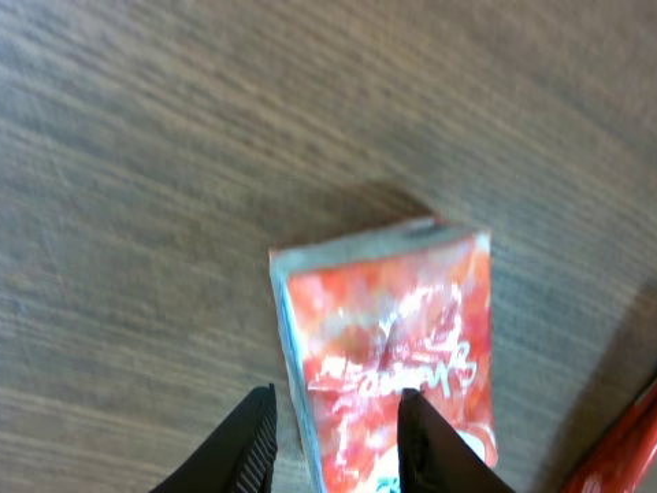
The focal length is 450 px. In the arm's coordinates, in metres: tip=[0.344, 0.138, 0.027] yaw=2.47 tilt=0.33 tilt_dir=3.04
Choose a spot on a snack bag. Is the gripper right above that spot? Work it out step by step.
Snack bag: pixel (382, 292)
Going straight down, the gripper lands at: (325, 385)
Error right in the picture ≈ 0.014 m
Error up in the picture ≈ 0.021 m
Picture right, in the arm's axes = (cos(yaw), sin(yaw)) = (cos(2.47), sin(2.47)) = (-0.783, 0.622)
Picture up, in the arm's axes = (-sin(yaw), cos(yaw)) = (-0.622, -0.783)
Move = error right · picture right + error up · picture up = 0.014 · (-0.783, 0.622) + 0.021 · (-0.622, -0.783) = (-0.024, -0.008) m
Goal = tip + move = (0.344, 0.138) + (-0.024, -0.008) = (0.320, 0.130) m
Length of the move = √((-0.024)² + (-0.008)²) = 0.025 m
Lined up (within 0.02 m)? 0.025 ≥ 0.02, so no
